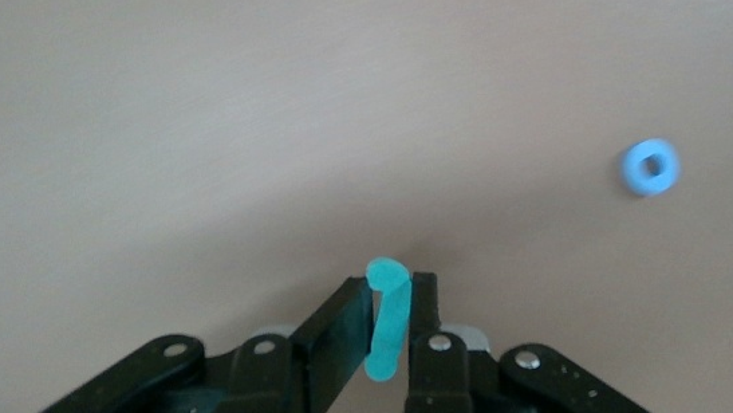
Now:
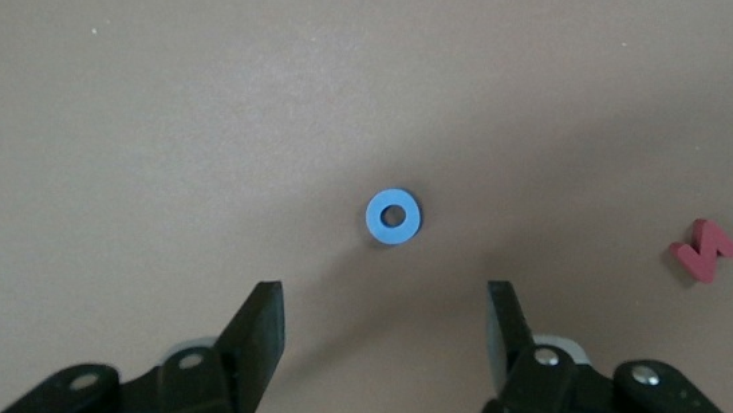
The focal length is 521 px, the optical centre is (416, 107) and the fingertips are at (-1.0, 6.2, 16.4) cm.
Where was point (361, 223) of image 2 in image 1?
[616, 171]
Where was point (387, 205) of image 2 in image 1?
[650, 154]
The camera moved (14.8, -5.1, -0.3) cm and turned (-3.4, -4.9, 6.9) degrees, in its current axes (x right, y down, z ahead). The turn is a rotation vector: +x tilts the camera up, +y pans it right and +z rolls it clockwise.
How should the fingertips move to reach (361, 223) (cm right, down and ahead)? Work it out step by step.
Match in image 1: (616, 171)
Lens distortion: small
Without the rotation = (616, 171) rotated by (3.4, 4.9, -6.9) degrees = (673, 114)
Parallax in x = 673 - 361 = 312 px
Pixels from centre = 673 - 416 = 257 px
Depth = (focal length × move right - pixels from centre × move ahead) / parallax = (521 × 14.8 - 257 × (-0.3)) / 312 = (7710.8 - (-77.1)) / 312 = 7787.9 / 312 = 25.0 cm
Right of the camera = (x - centre x) × depth / focal length = (361 - 416) × 25.0 / 521 = -2.6 cm
Down from the camera = (y - centre y) × depth / focal length = (223 - 107) × 25.0 / 521 = 5.6 cm
Offset = (right, down, depth) - fingertips = (-2.6, 5.6, 25.0) - (-1.0, 6.2, 16.4) = (-1.6, -0.6, 8.6) cm
If I closed now, would that point be between the fingertips? no
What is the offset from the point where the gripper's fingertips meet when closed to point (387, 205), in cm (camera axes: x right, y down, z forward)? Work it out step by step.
Match in image 1: (650, 154)
Lens distortion: small
Without the rotation = (650, 154) rotated by (3.4, 4.9, -6.9) degrees = (707, 92)
Parallax in x = 707 - 387 = 320 px
Pixels from centre = 707 - 416 = 291 px
Depth = (focal length × move right - pixels from centre × move ahead) / parallax = (521 × 14.8 - 291 × (-0.3)) / 320 = (7710.8 - (-87.3)) / 320 = 7798.1 / 320 = 24.4 cm
Right of the camera = (x - centre x) × depth / focal length = (387 - 416) × 24.4 / 521 = -1.4 cm
Down from the camera = (y - centre y) × depth / focal length = (205 - 107) × 24.4 / 521 = 4.6 cm
Offset = (right, down, depth) - fingertips = (-1.4, 4.6, 24.4) - (-1.0, 6.2, 16.4) = (-0.4, -1.6, 8.0) cm
If I closed now, would that point be between the fingertips? no
